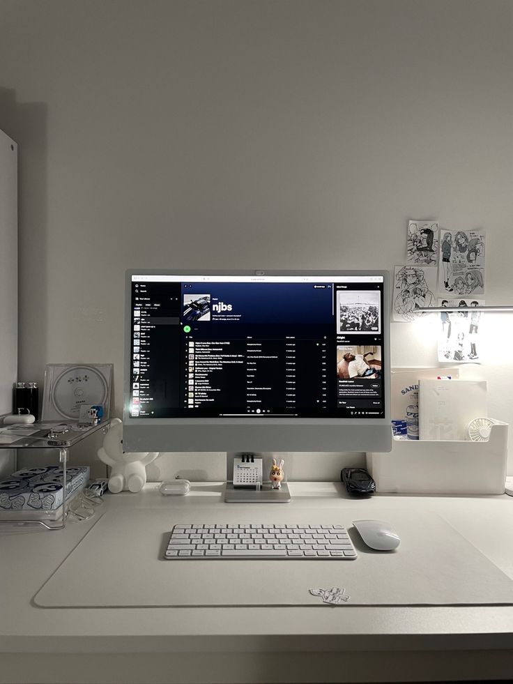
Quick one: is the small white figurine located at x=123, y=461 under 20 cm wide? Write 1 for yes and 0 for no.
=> 1
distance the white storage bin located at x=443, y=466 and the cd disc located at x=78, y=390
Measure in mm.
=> The distance is about 773 mm.
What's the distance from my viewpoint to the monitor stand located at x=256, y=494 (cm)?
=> I'd estimate 143.0 cm.
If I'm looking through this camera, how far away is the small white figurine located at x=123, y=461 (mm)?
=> It's about 1506 mm away.
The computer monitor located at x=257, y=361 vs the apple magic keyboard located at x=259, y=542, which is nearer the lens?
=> The apple magic keyboard sits closer.
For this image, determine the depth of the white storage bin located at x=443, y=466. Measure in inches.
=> Maybe 58.3 in.
